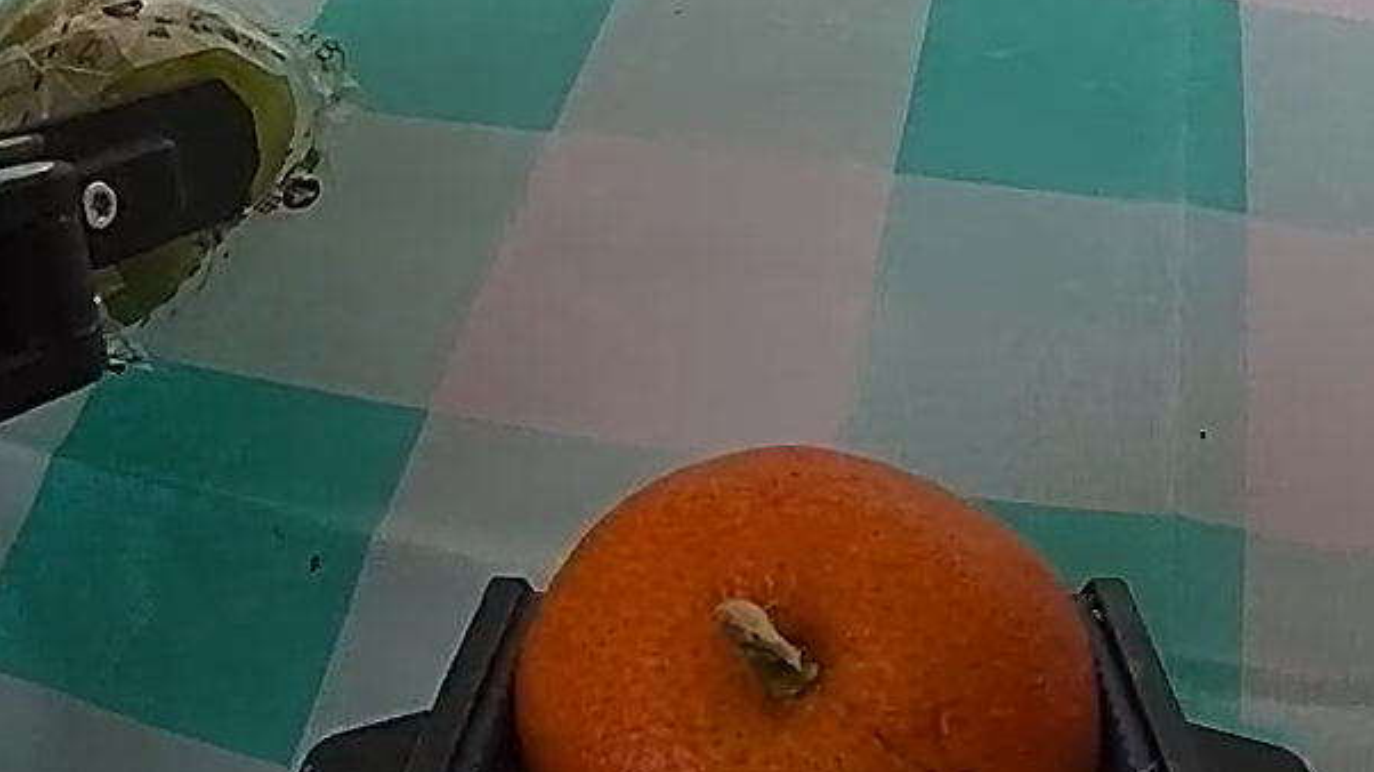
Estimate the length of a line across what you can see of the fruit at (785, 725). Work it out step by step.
Actual size ≈ 4.1 cm
Edges: (519, 725), (1096, 725)
Size in the image = 1096 - 519 = 577 px
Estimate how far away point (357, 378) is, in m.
0.197
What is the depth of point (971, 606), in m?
0.094
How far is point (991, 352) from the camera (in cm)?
19.7
